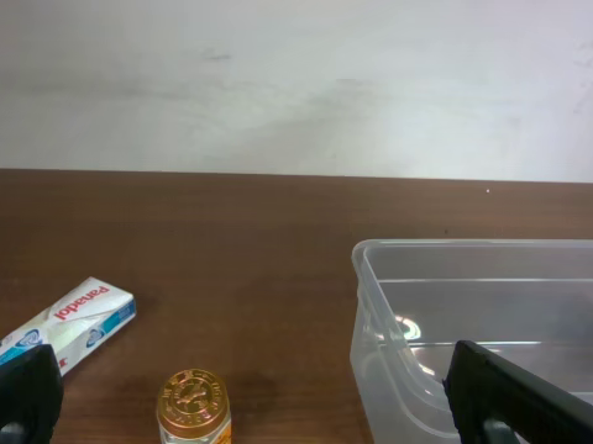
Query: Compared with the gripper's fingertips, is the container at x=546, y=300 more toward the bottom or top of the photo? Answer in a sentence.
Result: The container at x=546, y=300 is nearer the top of the photo than the gripper's fingertips.
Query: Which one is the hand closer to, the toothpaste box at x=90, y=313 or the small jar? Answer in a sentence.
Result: Out of the toothpaste box and the small jar, the TCP is closer to the small jar.
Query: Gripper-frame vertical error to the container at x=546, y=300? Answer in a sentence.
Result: For the arm to point straight at the container at x=546, y=300, its up/down shift in the end effector's frame is 0.121 metres down.
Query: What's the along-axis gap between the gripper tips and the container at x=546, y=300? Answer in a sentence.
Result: To be level with the container at x=546, y=300, the gripper must still advance 0.185 metres.
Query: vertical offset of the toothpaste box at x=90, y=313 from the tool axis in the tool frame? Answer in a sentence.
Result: For the arm to point straight at the toothpaste box at x=90, y=313, its up/down shift in the end effector's frame is 0.129 metres down.
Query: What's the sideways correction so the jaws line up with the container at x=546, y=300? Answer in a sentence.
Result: I need to move sideways to line up with the container at x=546, y=300, and the move is 0.227 metres right.
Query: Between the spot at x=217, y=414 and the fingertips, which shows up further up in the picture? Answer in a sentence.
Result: The fingertips are further up in the picture.
